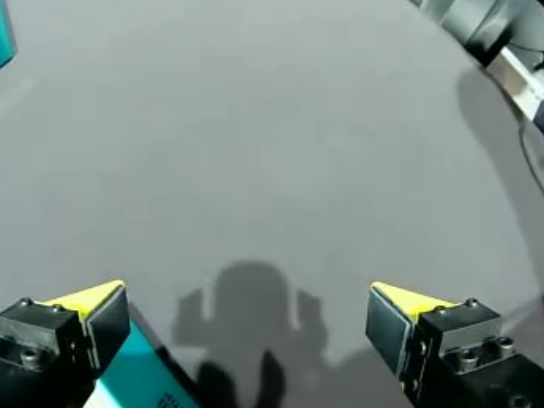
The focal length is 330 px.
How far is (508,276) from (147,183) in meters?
0.439

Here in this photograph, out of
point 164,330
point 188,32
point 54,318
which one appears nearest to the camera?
point 54,318

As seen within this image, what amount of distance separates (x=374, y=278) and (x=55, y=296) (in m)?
0.318

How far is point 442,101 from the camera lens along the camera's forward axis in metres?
0.405

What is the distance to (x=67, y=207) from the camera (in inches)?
11.85

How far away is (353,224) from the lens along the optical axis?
33.5 cm

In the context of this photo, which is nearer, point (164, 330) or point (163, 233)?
point (164, 330)

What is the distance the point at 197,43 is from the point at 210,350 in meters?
0.358

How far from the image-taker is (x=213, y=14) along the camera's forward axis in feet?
1.333

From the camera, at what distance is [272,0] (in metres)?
0.429

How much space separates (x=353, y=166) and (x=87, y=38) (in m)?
0.393

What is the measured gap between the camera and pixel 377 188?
35.2 centimetres

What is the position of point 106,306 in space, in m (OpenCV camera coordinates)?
(-0.051, 0.033, 0.091)

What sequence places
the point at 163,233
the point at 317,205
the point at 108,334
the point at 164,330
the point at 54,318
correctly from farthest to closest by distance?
the point at 317,205, the point at 163,233, the point at 164,330, the point at 108,334, the point at 54,318

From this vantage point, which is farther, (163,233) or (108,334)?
(163,233)

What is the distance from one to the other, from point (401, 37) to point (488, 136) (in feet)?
0.656

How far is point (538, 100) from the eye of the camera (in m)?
0.768

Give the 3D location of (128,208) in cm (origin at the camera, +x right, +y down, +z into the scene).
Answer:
(-14.2, 0.7, 31.1)

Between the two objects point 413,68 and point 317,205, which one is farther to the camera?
point 413,68

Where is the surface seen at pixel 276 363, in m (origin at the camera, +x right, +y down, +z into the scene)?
(0.005, 0.147, 0.283)

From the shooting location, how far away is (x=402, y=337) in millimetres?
86

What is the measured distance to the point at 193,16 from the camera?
1.318 ft

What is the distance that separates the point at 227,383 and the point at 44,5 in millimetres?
603
